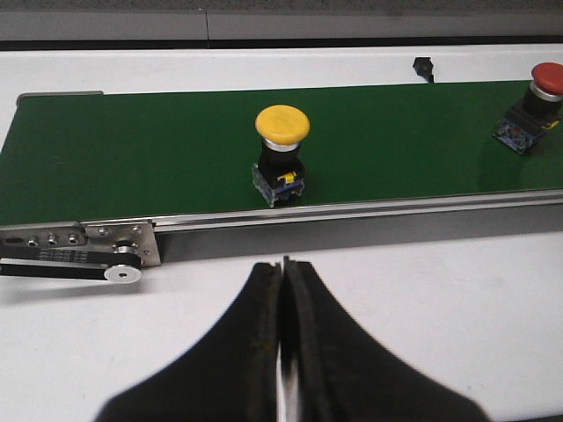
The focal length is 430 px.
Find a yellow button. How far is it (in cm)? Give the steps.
Position in the image: (284, 125)
Endpoints: (256, 124), (309, 124)
Size in pixels = 309 - 256 = 53 px
Actual size ≈ 3.7 cm
Distance from the camera = focal length × actual size / size in pixels = 430 × 3.7 / 53 = 30.0 cm
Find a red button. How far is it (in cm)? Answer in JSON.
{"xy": [548, 74], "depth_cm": 36.4}
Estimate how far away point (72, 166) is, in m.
0.36
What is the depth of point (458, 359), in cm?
35.0
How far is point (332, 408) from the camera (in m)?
0.06
